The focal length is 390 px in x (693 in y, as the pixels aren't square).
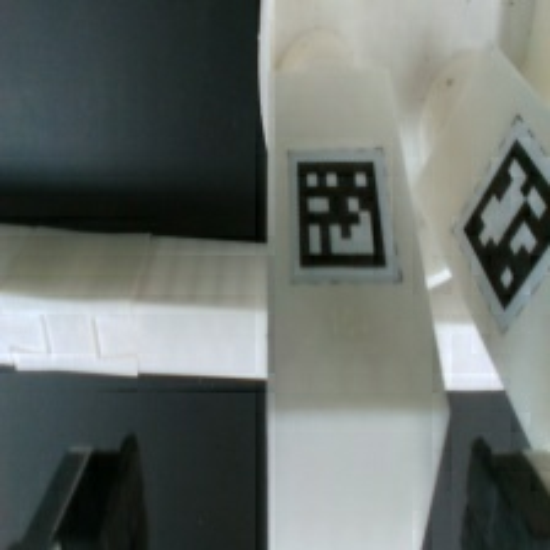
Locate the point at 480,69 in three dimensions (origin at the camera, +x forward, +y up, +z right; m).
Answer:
(0.123, 0.036, 0.063)

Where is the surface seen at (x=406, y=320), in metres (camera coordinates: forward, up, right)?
(0.087, -0.006, 0.028)

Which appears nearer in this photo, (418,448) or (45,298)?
(418,448)

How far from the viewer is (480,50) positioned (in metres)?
0.143

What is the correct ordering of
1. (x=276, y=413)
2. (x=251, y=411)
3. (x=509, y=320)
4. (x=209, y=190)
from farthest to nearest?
(x=251, y=411), (x=209, y=190), (x=509, y=320), (x=276, y=413)

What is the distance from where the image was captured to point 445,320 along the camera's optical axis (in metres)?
0.157

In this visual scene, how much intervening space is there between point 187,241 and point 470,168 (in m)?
0.114

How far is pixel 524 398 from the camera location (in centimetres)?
9.9

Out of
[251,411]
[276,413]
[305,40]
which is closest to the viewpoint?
[276,413]

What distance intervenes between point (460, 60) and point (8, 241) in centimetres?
18.9

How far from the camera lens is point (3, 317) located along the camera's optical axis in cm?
15.3

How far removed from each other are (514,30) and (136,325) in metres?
0.155

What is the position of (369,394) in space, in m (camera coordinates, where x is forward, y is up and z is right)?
(0.080, -0.014, 0.019)

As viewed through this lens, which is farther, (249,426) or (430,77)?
(249,426)

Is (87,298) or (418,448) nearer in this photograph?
(418,448)

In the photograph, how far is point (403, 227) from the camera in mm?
97

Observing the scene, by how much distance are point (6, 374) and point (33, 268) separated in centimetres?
6.6

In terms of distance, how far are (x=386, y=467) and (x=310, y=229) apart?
1.42 inches

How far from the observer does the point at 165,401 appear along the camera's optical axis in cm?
20.9

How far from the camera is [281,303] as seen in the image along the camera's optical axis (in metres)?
0.089

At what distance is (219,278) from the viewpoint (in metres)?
0.162

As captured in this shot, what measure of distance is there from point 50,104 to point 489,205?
0.163 m

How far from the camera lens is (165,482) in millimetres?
228
